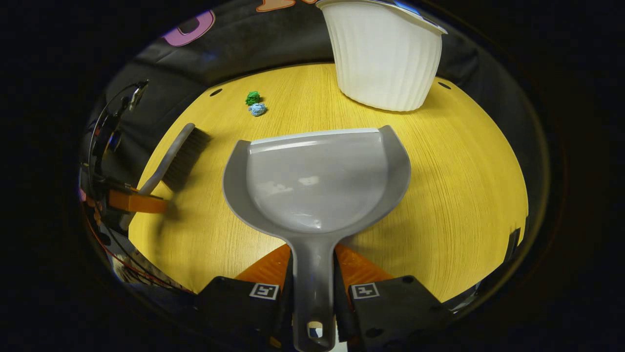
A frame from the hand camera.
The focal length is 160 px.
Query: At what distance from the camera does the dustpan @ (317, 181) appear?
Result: 17.8 centimeters
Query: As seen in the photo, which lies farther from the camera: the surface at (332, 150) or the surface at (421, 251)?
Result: The surface at (332, 150)
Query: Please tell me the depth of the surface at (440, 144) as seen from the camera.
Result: 17.5 centimeters
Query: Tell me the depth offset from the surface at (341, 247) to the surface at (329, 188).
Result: 4.5 centimeters
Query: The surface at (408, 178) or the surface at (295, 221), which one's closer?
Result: The surface at (408, 178)
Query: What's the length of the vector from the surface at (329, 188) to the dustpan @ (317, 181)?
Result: 1.7 centimeters
